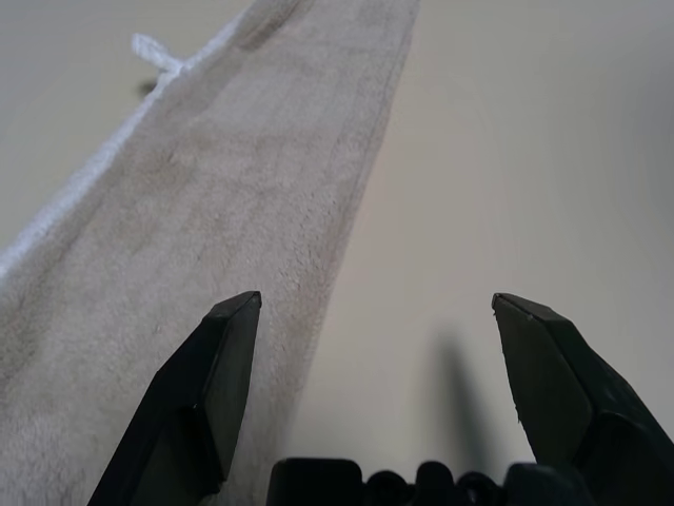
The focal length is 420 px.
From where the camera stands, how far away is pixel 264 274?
18.1 centimetres

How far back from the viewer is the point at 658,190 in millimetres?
216

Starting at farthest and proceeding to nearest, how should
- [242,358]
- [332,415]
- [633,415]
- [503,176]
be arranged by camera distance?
[503,176], [332,415], [242,358], [633,415]

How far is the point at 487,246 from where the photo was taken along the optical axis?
0.196m

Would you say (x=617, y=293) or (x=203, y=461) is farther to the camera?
(x=617, y=293)

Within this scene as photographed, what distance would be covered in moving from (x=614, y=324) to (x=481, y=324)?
56 mm

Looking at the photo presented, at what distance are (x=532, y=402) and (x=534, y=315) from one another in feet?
0.068

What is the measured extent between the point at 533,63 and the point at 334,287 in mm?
231

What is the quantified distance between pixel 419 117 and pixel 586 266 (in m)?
0.128

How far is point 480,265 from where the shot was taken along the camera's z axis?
0.623ft

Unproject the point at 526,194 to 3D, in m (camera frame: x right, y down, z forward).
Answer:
(0.099, -0.033, 0.216)

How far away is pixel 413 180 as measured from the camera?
222 mm

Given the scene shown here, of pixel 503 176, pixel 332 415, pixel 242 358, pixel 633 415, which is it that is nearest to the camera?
pixel 633 415

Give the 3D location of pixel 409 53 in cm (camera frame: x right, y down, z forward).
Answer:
(5.3, -14.8, 29.9)

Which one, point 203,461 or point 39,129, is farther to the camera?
point 39,129

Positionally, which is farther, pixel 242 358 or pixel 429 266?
pixel 429 266

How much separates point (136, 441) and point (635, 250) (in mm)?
218

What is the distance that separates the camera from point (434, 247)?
0.644ft

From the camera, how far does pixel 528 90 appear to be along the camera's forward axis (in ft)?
0.889

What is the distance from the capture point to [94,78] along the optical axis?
28.4cm

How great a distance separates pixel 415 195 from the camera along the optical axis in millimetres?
216

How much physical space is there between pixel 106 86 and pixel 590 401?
1.044 feet

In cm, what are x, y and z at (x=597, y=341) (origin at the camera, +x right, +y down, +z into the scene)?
(10.6, 3.4, 16.7)
